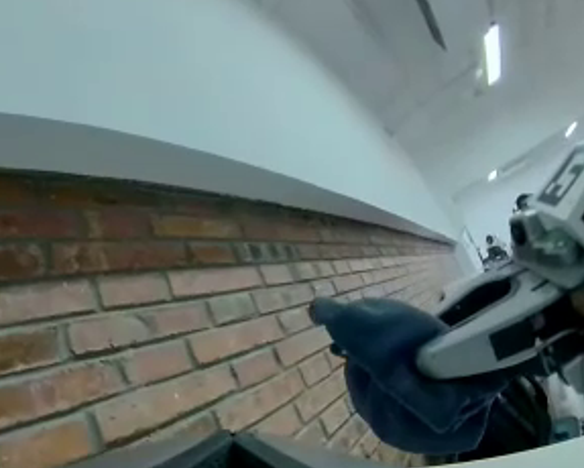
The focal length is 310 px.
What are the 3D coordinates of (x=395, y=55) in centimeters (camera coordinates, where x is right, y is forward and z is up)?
(105.1, 293.0, 174.3)

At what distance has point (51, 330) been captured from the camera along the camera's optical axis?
0.947 feet

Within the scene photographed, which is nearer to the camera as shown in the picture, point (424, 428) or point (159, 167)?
point (424, 428)

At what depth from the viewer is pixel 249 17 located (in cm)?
145.8

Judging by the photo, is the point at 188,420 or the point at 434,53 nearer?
the point at 188,420

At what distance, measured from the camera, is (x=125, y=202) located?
1.589 feet

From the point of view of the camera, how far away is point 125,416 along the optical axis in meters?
0.30

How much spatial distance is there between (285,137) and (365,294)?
60.0 centimetres

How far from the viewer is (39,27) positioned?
1.091ft

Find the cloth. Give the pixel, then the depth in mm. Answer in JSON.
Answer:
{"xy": [399, 371], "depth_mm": 195}

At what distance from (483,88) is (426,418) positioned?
4536 millimetres

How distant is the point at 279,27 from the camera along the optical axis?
80.26 inches

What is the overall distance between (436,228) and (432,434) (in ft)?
8.75

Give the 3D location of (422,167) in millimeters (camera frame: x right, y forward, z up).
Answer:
(1927, 4611, 995)

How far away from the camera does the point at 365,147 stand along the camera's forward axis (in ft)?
5.42

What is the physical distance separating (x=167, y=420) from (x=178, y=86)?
557 mm

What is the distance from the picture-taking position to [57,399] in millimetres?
251

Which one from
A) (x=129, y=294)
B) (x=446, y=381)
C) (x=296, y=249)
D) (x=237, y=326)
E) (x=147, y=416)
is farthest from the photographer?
(x=296, y=249)
